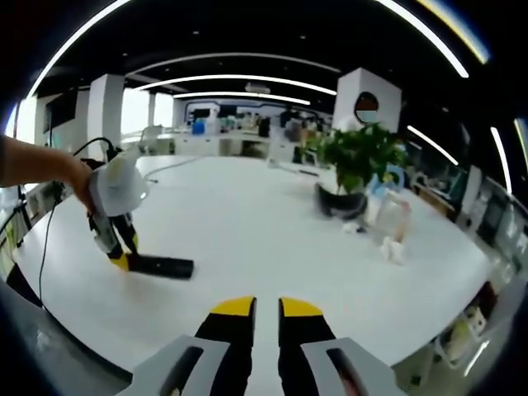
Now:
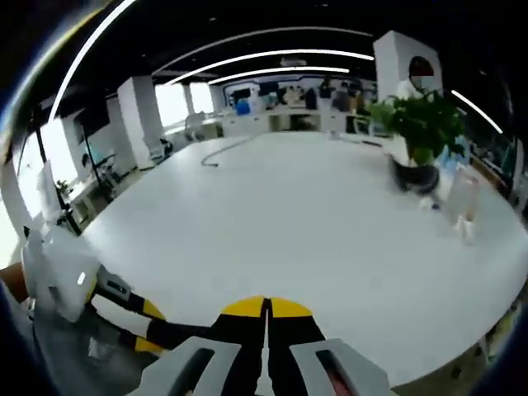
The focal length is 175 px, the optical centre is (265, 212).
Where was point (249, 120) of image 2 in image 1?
[201, 140]
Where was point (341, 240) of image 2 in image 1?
[253, 256]
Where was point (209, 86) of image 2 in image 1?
[174, 99]
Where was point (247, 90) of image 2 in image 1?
[208, 110]
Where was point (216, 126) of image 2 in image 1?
[170, 142]
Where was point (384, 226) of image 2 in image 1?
[299, 246]
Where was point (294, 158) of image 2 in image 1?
[229, 182]
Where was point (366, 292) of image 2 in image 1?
[272, 303]
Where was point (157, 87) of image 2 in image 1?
[126, 90]
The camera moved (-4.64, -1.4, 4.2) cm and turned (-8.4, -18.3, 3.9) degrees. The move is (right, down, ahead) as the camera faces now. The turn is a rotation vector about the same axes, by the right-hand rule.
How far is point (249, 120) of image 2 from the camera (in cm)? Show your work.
Match in image 1: (201, 140)
Lens distortion: too large to triangulate
Depth by eye ~ 251.0 cm
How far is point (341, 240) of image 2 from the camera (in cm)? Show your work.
Match in image 1: (253, 256)
Lens distortion: too large to triangulate
Depth by eye ~ 27.9 cm
